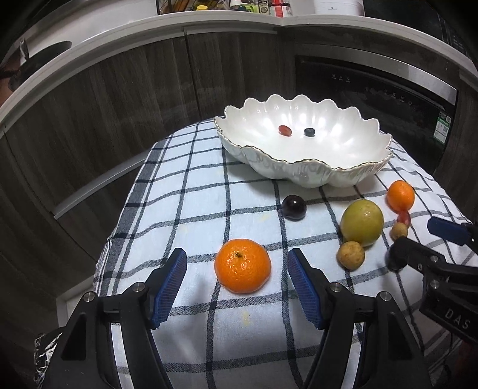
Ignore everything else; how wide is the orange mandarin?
~1.8 inches
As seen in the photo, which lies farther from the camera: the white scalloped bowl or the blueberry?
The blueberry
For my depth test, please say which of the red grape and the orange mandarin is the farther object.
The red grape
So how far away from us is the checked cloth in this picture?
~8.7 inches
